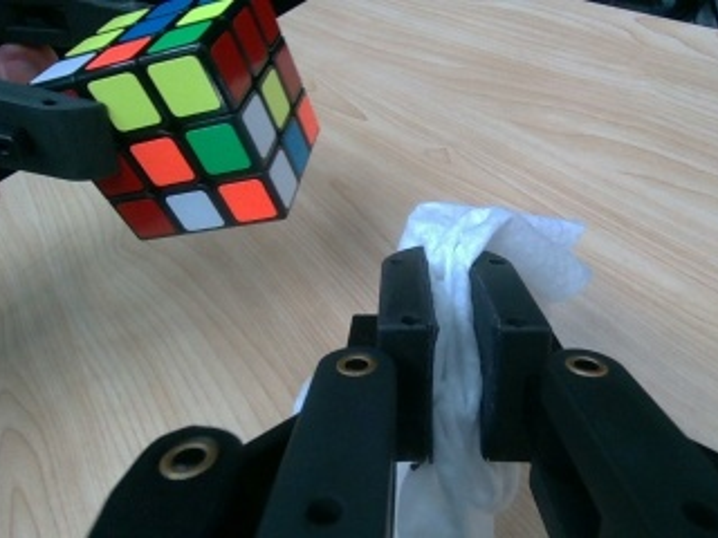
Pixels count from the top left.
The depth at the white wipe at (476, 247) is 10 cm.
Seen from the camera, the surface at (366, 373) lies at a depth of 7 cm.
The surface at (79, 433) appears at a camera distance of 25 cm.
Measured from the camera, the surface at (321, 245) is 28 cm away.
The camera is separated from the surface at (111, 28) by 16 cm.
As far as I can tell, the surface at (37, 254) is 36 cm from the camera.
Out of the surface at (393, 370) and the surface at (692, 386), closest to the camera is the surface at (393, 370).
The distance of the white wipe at (476, 247) from the surface at (393, 370) is about 4 cm.
